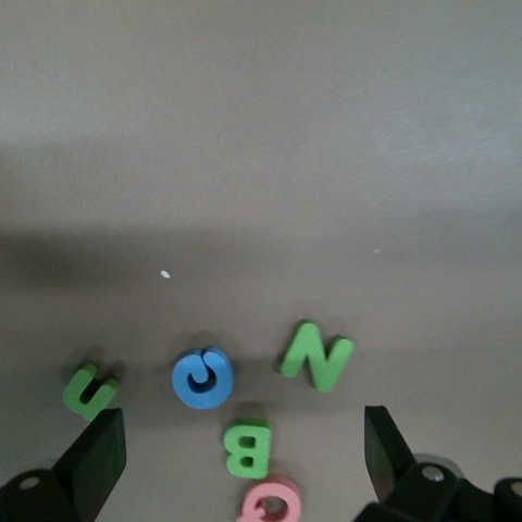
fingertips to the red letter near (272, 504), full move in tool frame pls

Right by 1.1 cm, down by 8.5 cm, forward by 6.4 cm

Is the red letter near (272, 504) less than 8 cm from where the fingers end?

No

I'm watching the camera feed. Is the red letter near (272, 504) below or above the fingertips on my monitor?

Below

